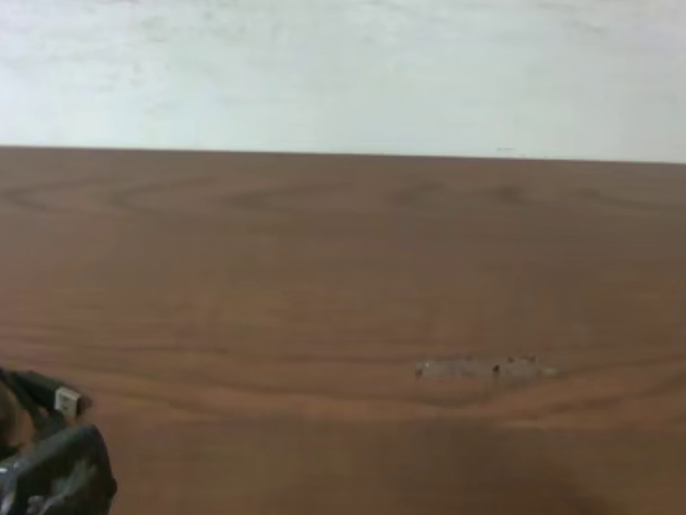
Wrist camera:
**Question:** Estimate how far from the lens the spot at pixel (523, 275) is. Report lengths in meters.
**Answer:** It's 0.429 m away.

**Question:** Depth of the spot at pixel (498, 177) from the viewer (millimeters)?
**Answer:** I'd say 563 mm.

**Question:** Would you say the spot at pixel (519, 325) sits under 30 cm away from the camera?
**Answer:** No

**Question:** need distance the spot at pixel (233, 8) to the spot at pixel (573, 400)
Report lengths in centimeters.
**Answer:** Roughly 43.7 cm.

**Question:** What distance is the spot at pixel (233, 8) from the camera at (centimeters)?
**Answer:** Approximately 56.0 cm.

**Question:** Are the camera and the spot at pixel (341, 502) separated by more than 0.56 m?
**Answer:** No

